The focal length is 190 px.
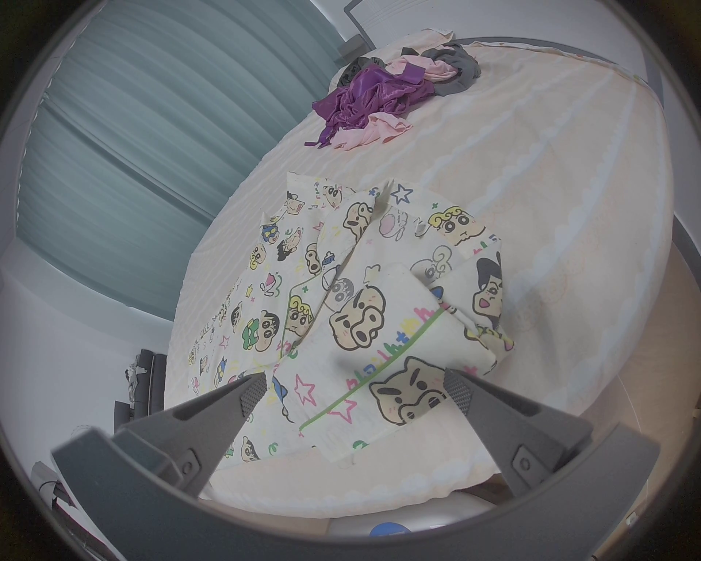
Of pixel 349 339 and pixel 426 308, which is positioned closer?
pixel 426 308

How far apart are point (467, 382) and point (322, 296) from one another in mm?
162

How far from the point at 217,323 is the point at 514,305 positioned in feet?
1.57

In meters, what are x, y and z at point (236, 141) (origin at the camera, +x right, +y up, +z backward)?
(-0.816, 0.999, -1.045)

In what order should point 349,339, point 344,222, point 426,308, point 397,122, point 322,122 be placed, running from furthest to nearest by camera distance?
point 322,122 > point 397,122 > point 344,222 > point 349,339 > point 426,308

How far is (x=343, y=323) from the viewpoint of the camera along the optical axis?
13.3cm

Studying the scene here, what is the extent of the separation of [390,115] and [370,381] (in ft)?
1.25

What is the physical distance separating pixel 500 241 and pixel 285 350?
226 mm

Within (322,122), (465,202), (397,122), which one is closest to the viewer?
(465,202)

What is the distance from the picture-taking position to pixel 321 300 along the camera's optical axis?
8.06 inches

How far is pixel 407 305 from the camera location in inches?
4.14

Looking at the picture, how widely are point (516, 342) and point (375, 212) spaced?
181 mm

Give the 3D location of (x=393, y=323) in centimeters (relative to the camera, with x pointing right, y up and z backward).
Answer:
(2.6, -2.5, -10.9)

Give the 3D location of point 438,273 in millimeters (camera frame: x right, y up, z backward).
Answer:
(69, 6, -139)

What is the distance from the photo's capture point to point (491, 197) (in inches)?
5.58

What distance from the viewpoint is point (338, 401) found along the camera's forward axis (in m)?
0.12

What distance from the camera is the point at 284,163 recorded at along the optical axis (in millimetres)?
583

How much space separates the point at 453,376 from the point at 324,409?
9.5 cm

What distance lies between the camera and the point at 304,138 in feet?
1.95

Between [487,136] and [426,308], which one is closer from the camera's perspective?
[426,308]

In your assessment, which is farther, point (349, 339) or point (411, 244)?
point (411, 244)

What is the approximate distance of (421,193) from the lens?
0.18m

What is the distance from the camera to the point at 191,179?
1064 millimetres
